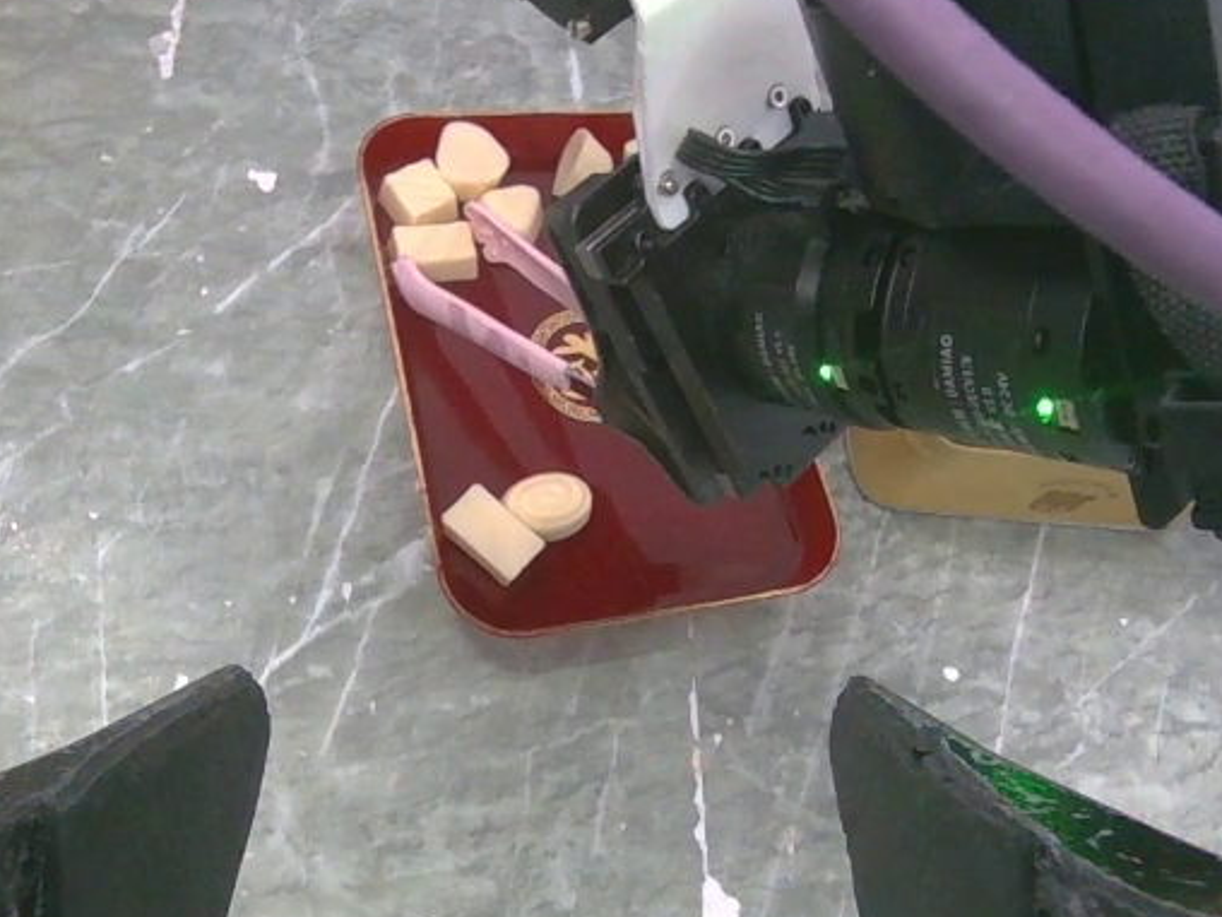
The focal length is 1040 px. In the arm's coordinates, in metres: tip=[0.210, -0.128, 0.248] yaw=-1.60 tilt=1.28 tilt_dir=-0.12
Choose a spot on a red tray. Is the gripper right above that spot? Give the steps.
Red tray: pixel (662, 554)
Spot straight below the gripper: (370, 856)
Offset right in the image ≈ 0.107 m
Offset up in the image ≈ 0.123 m
Image right, in the arm's axes = (cos(yaw), sin(yaw)) = (cos(-1.60), sin(-1.60)) = (-0.029, -1.000)
Image up, in the arm's axes = (-sin(yaw), cos(yaw)) = (1.000, -0.029)
Move = offset right × image right + offset up × image up = 0.107 × (-0.029, -1.000) + 0.123 × (1.000, -0.029) = (0.120, -0.111) m
Target = tip + move = (0.210, -0.128) + (0.120, -0.111) = (0.330, -0.239) m
Length of the move = √(0.120² + (-0.111)²) = 0.163 m
Lined up (within 0.02 m)? 0.163 ≥ 0.02, so no
